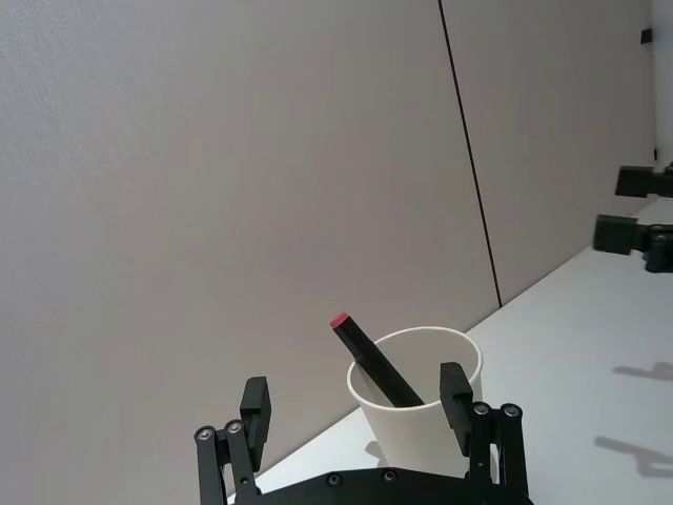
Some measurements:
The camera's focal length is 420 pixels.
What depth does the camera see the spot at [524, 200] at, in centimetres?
52.7 cm
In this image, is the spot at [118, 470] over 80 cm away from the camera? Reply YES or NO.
NO
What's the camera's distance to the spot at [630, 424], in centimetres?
32.1 cm
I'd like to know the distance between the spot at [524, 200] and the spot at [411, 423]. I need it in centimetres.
38.1 cm
